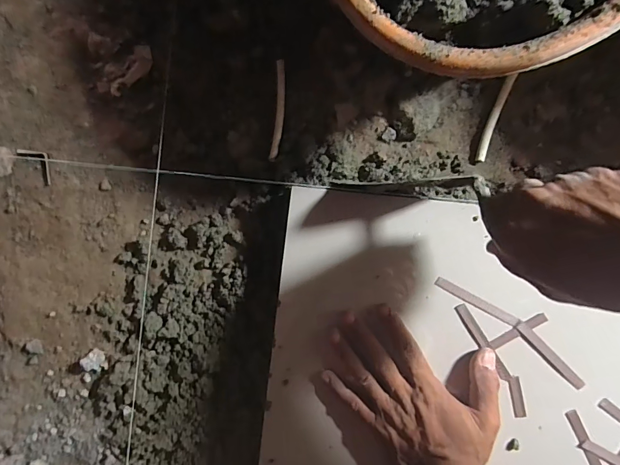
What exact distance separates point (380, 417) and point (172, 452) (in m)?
0.278

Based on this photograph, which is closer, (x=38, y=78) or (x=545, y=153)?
(x=545, y=153)

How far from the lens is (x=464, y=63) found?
0.837 feet

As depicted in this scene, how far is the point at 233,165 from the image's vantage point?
452mm

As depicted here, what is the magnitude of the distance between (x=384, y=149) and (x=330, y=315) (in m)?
0.201

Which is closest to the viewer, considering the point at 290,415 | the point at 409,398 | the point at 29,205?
the point at 409,398

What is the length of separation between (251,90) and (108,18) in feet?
0.717

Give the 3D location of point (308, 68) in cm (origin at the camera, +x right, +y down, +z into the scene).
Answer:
(-0.3, -19.8, 45.2)

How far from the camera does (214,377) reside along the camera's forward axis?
454mm

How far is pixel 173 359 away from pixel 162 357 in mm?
14

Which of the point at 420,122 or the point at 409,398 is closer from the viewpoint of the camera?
the point at 409,398

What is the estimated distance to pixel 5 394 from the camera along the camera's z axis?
0.497m

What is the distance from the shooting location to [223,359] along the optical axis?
0.455 meters

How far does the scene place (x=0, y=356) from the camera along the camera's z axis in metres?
0.499

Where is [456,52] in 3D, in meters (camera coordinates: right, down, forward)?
(0.098, -0.121, 0.255)

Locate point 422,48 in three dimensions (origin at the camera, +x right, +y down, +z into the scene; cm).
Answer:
(7.7, -12.6, 25.9)

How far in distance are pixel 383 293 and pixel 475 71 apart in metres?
0.216

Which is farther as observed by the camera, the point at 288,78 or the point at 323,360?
the point at 288,78

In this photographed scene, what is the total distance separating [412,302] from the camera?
0.384 metres

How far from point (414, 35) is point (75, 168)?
44.9 centimetres

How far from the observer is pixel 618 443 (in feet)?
1.179

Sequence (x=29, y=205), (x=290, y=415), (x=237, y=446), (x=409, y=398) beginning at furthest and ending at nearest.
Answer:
(x=29, y=205), (x=237, y=446), (x=290, y=415), (x=409, y=398)

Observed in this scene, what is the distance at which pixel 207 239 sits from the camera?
0.461 metres
